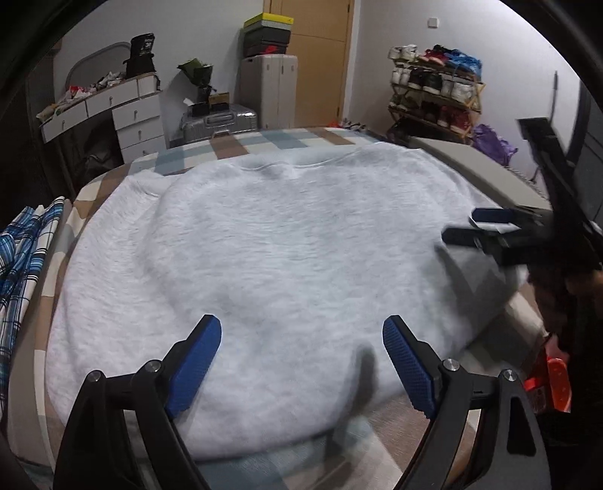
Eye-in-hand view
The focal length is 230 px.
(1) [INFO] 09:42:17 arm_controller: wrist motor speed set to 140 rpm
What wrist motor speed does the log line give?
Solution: The wrist motor speed is 140 rpm.
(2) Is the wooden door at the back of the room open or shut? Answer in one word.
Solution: Shut
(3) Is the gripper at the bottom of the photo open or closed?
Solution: The gripper is open, with its two blue-padded fingers apart.
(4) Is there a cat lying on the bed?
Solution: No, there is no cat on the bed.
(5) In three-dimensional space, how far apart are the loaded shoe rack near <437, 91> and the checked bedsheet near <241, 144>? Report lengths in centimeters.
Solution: 130.7 cm
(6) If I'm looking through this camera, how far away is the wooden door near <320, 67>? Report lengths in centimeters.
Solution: 160.6 cm
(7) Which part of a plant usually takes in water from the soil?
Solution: The roots
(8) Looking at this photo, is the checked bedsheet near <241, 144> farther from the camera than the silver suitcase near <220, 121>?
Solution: No
